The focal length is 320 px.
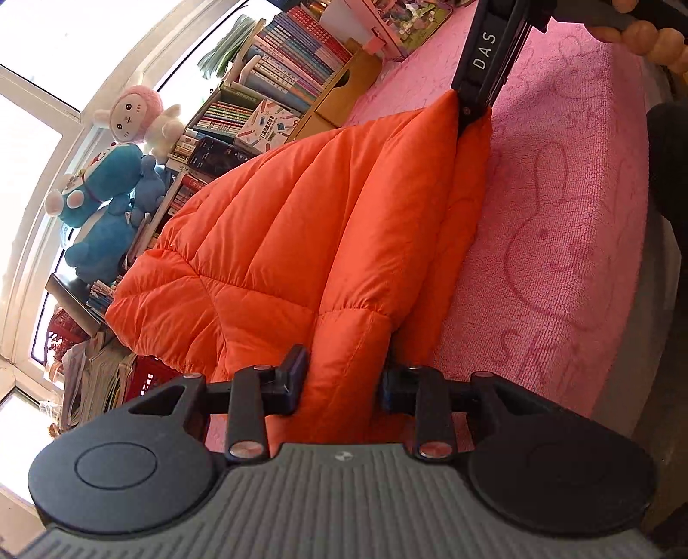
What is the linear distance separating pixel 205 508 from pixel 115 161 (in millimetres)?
695

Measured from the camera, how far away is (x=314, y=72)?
657mm

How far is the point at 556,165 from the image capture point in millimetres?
130

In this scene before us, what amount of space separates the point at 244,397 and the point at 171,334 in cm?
12.3

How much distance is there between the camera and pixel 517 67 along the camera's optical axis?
0.198 metres

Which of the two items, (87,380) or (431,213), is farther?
(87,380)

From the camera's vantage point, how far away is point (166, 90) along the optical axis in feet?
2.189

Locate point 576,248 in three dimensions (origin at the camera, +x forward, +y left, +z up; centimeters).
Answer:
(10.5, -9.5, 1.2)

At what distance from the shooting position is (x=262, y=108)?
0.594 metres

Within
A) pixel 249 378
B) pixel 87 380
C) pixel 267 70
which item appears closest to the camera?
pixel 249 378

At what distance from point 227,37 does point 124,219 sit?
1.709 feet

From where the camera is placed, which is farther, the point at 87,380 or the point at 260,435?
the point at 87,380

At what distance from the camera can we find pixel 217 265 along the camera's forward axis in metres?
0.191

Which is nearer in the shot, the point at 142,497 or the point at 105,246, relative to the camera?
the point at 142,497

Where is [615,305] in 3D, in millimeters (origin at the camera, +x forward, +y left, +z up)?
(87, -101, -10)

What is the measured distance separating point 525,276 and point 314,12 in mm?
835

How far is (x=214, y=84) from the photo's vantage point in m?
0.661

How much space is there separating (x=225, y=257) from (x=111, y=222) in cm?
52.8

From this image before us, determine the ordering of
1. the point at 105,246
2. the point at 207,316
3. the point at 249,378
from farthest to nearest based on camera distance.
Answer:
the point at 105,246 → the point at 207,316 → the point at 249,378

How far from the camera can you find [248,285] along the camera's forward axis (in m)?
0.179

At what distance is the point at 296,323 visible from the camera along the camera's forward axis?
0.550ft

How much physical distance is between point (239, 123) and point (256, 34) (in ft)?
0.795

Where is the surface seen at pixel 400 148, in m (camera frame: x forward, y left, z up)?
(0.151, -0.029, 0.066)
